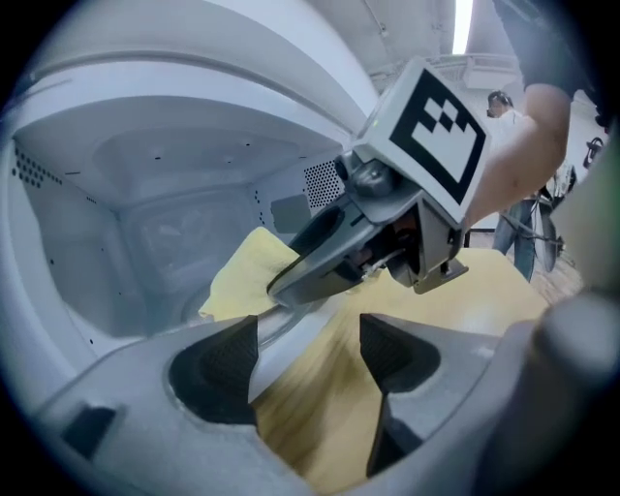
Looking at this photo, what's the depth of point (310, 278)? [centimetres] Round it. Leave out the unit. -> 11
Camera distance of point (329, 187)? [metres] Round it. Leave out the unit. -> 0.21
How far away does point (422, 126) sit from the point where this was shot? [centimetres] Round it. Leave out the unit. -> 5
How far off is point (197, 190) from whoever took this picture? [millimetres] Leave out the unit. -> 241
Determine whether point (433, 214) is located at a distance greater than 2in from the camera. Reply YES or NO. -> YES
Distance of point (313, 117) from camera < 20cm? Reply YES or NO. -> YES
